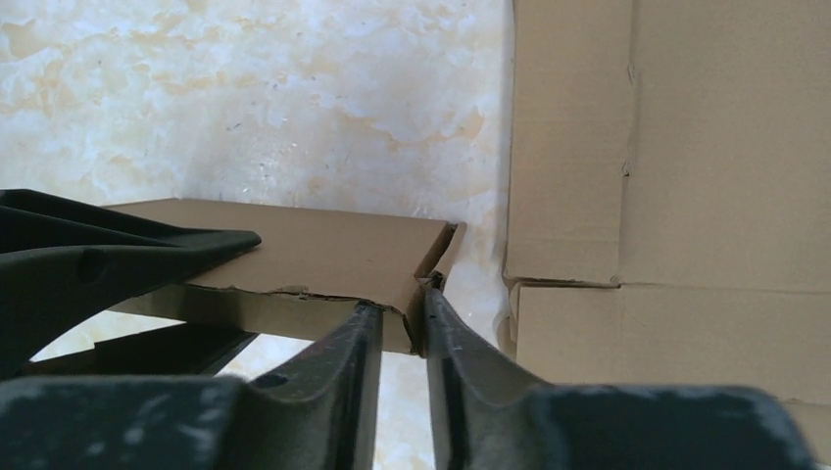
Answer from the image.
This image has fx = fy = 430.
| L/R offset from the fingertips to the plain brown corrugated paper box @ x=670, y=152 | right: 14.5 cm |
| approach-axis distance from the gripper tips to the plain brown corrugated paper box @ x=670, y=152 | 10.5 cm |
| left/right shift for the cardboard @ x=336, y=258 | left: 2.7 cm |
